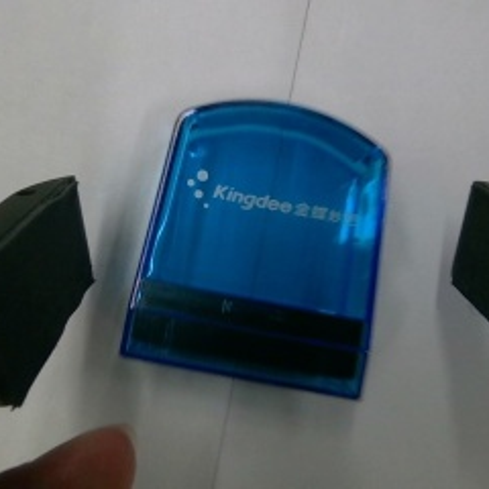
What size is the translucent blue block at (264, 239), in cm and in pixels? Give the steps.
Real size ≈ 6.0 cm
Edges: (239, 375), (289, 104)
Size in the image = √((289 − 239)² + (375 − 104)²) = 276 px
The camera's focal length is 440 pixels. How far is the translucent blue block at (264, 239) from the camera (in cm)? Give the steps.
Distance from the camera = focal length × real size / size in the image = 440 × 6.0 / 276 = 9.6 cm
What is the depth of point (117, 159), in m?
0.113
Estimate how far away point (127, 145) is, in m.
0.114
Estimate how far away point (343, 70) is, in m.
0.119
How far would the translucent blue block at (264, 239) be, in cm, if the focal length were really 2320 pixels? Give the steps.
Distance from the camera = focal length × real size / size in the image = 2320 × 6.0 / 276 = 50.4 cm
